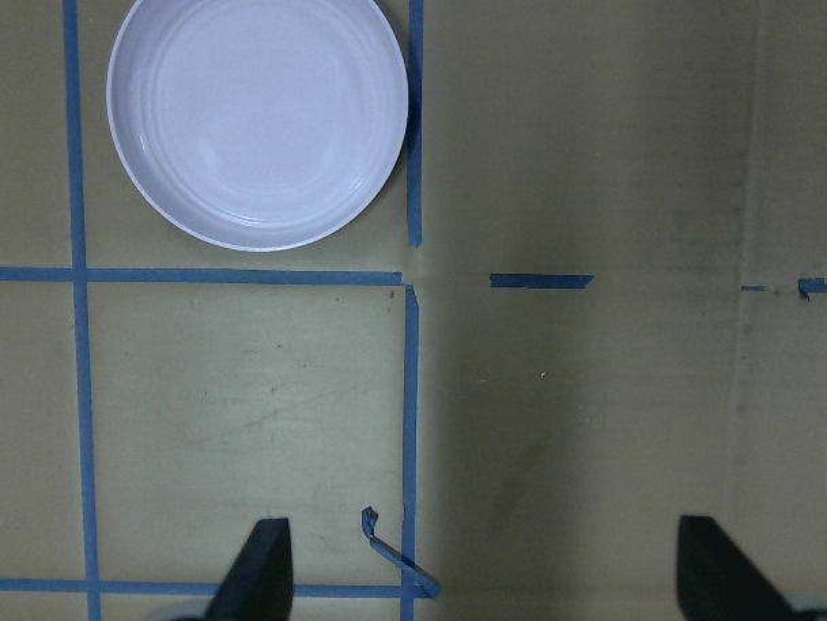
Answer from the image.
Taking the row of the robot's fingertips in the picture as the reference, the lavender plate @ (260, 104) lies above it.
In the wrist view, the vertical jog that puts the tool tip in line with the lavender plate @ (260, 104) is 16.1 centimeters up.
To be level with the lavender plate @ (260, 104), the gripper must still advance 29.8 centimeters.
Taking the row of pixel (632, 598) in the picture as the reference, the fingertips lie above it.
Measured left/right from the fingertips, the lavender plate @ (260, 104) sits 13.7 centimeters left.
